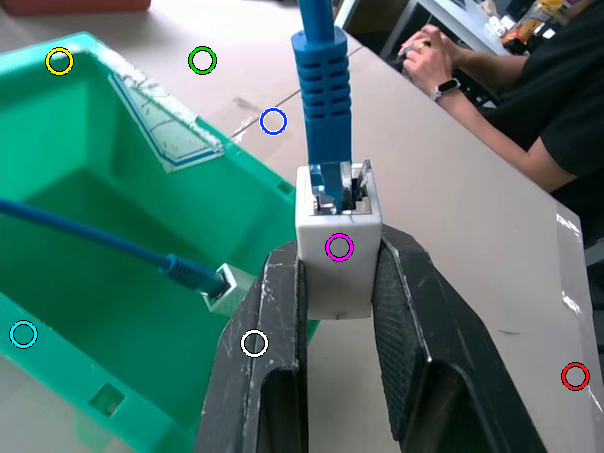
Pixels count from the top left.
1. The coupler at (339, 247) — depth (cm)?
The distance from the camera to the coupler at (339, 247) is 8.1 cm.
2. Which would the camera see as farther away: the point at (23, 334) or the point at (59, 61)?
Depth comparison of the point at (23, 334) and the point at (59, 61): the farther is the point at (59, 61).
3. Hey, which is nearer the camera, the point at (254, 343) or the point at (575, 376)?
Between the point at (254, 343) and the point at (575, 376), the lens is nearest to the point at (254, 343).
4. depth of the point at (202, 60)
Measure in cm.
By my estimate, the point at (202, 60) is 37.1 cm from the camera.
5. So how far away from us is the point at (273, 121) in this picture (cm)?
Seen from the camera, the point at (273, 121) lies at a depth of 35.8 cm.
